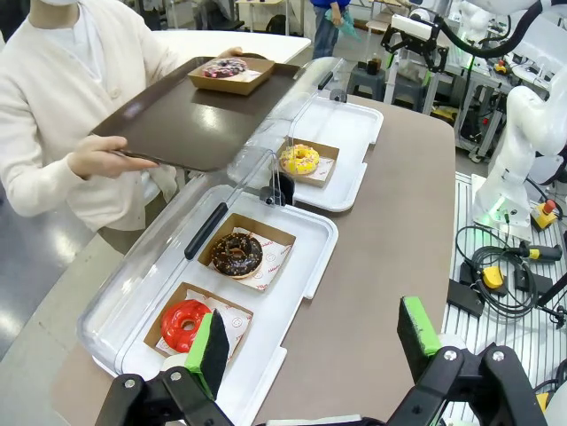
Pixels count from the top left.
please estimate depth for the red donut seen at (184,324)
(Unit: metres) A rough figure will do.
Estimated at 0.49 m.

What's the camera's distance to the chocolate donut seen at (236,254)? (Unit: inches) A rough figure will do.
Somewhere near 23 in.

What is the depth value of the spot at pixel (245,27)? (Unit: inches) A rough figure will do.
About 158 in from the camera.

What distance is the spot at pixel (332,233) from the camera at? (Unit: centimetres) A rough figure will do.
It's roughly 62 cm from the lens.

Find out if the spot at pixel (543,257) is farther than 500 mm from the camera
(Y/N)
Y

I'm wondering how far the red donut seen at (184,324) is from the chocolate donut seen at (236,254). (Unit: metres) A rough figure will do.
Approximately 0.16 m.

